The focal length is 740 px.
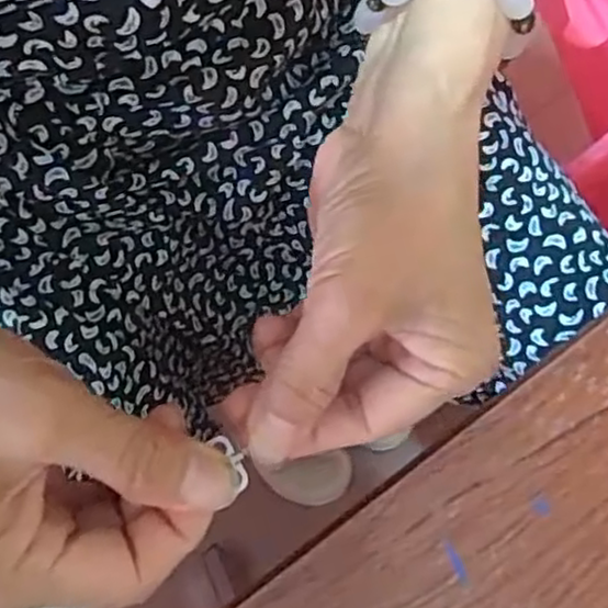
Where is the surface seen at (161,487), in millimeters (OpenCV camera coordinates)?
(-42, 54, 225)

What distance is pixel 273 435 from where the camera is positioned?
240 mm

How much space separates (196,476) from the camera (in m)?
0.231

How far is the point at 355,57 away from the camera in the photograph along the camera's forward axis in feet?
1.351

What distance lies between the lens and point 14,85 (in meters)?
0.342

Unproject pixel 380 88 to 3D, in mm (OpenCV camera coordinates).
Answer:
(24, -68, 229)

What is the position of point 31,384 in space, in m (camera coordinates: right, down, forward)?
(-0.075, 0.022, 0.207)

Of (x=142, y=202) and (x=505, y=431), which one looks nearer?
(x=505, y=431)

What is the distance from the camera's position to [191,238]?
1.574ft

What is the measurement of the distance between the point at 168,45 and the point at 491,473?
238mm

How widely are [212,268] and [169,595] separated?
400mm

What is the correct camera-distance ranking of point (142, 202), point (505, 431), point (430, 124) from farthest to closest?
1. point (142, 202)
2. point (505, 431)
3. point (430, 124)

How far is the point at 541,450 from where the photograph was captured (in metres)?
0.305

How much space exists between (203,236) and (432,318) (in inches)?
11.25

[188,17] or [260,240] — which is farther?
[260,240]

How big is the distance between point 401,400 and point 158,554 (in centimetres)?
8.8

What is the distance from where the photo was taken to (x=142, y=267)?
45.6 cm

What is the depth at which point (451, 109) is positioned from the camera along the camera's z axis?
21.7cm

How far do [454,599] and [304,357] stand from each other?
13.3 cm

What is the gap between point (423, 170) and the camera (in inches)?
8.38

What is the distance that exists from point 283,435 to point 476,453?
9.9 cm

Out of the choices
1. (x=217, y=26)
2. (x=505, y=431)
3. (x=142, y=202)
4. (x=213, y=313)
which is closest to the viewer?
(x=505, y=431)

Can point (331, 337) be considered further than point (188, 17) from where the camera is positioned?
No
